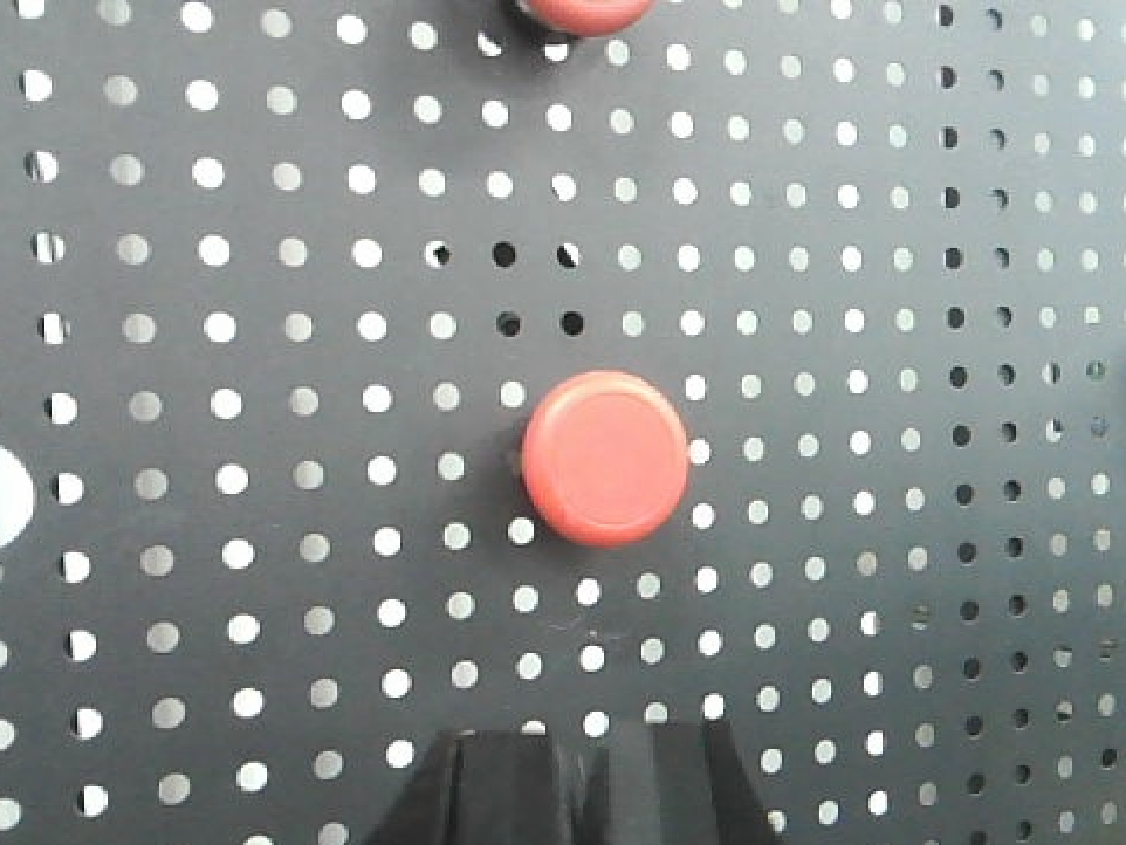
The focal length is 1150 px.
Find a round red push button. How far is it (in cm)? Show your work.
Position in the image: (607, 438)
Opposite edges: (605, 373), (605, 546)
Size in the image = 546 - 373 = 173 px
Physical size ≈ 3.7 cm
Distance = focal length * physical size / size in the image = 1150 * 3.7 / 173 = 24.6 cm
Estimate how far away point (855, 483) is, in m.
0.301
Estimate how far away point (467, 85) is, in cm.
25.6
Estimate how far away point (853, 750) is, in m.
0.305
